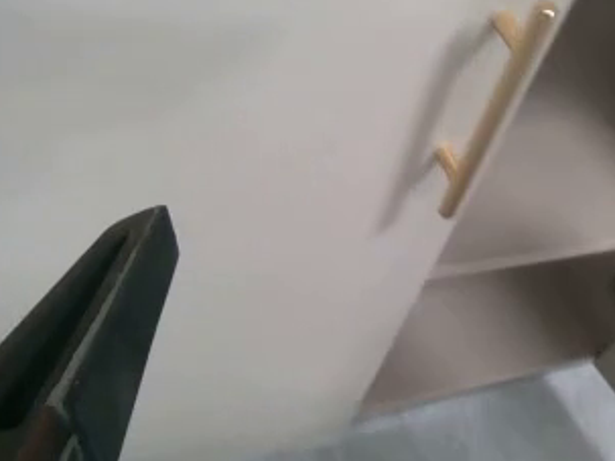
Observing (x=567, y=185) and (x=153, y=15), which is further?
(x=567, y=185)

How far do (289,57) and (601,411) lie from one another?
883 millimetres

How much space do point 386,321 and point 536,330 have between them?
405 mm

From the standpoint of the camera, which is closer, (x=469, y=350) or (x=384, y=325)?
(x=384, y=325)

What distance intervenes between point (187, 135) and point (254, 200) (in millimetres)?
65

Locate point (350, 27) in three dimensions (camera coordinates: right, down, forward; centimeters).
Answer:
(2.0, -8.9, 29.1)

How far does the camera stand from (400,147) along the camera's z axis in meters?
0.37

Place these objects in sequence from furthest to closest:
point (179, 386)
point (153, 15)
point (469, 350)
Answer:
point (469, 350), point (179, 386), point (153, 15)

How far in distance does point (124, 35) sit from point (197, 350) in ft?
0.91

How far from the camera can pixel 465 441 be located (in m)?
0.90

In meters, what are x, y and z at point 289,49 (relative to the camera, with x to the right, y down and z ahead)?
(-0.007, -0.078, 0.291)

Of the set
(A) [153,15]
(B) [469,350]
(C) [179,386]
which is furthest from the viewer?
(B) [469,350]

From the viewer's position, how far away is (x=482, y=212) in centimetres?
60.4

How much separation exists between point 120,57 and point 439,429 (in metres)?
0.77

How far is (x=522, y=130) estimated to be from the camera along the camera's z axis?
0.69 metres

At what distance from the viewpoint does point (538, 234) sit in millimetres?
601

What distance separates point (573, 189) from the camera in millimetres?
651

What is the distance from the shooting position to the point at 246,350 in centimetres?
51.5

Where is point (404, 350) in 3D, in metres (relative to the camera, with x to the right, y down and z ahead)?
(0.124, 0.149, 0.815)

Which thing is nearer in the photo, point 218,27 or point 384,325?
point 218,27

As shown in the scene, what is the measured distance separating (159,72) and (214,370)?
0.30 m

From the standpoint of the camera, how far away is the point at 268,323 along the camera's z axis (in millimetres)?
490

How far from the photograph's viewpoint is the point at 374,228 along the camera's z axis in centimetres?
42.9
